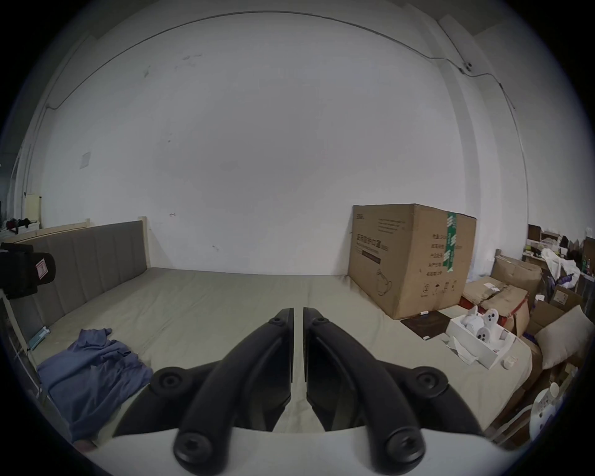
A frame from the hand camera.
the spot at (186,358) z-depth (cm): 36.5
camera-to-spot at (182,234) distance (cm): 104.8
the spot at (355,111) observed depth (cm): 102.9
3D distance between the spot at (186,358) and the spot at (355,111) (cm): 161.6
the spot at (343,262) distance from viewpoint (cm): 121.5
